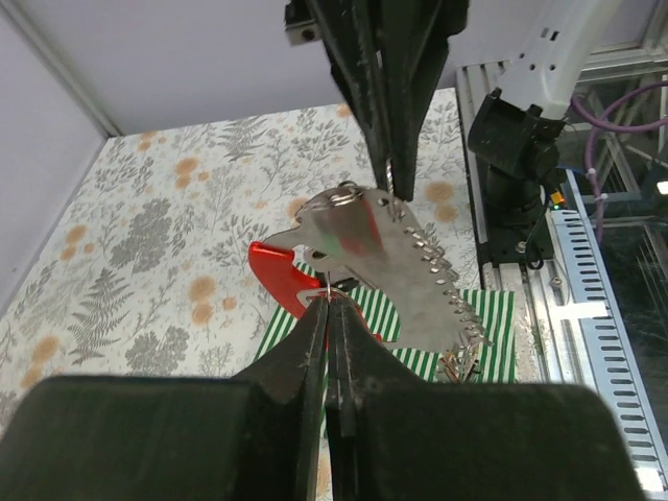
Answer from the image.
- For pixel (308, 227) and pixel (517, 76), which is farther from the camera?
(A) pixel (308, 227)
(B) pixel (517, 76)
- (B) pixel (517, 76)
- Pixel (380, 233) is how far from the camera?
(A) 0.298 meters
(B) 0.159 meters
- (B) 0.159 meters
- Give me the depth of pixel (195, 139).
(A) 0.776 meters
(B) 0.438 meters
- (A) 0.776 meters
